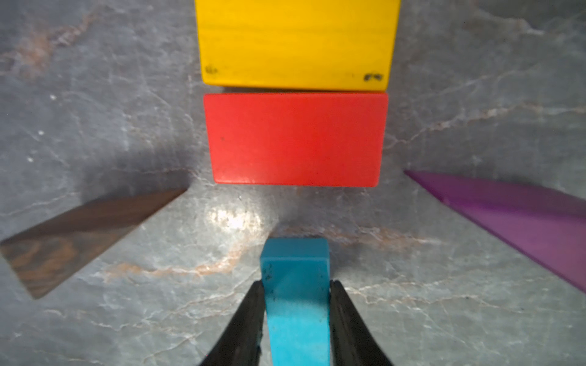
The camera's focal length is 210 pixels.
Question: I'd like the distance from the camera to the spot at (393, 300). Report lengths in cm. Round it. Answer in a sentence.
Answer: The distance from the camera to the spot at (393, 300) is 11 cm.

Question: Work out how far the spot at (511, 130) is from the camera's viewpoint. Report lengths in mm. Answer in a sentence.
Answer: The spot at (511, 130) sits 79 mm from the camera.

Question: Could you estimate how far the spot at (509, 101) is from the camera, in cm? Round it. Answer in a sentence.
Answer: In camera coordinates, the spot at (509, 101) has a depth of 8 cm.

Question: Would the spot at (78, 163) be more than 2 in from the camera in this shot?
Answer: Yes

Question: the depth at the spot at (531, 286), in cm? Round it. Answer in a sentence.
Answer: From where the picture was taken, the spot at (531, 286) is about 10 cm away.

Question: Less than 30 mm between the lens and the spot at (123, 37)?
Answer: No

